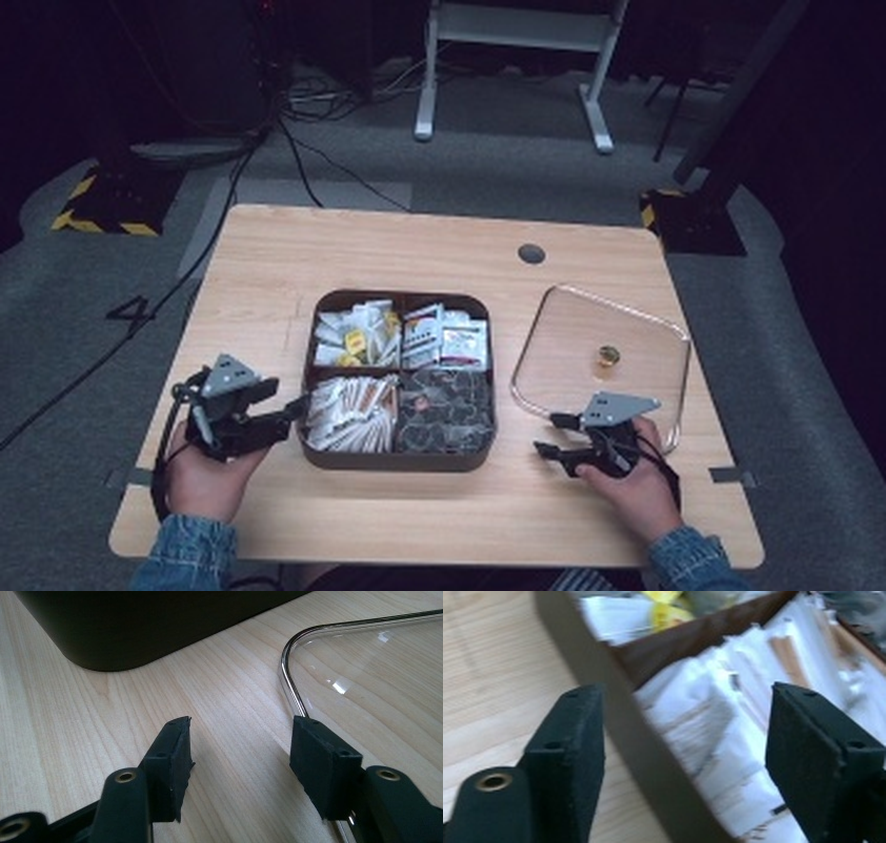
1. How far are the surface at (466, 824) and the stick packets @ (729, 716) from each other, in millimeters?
132 mm.
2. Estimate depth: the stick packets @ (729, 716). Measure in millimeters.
177 mm.
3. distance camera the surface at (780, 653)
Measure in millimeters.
190 mm.
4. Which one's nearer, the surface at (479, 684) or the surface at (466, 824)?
The surface at (466, 824).
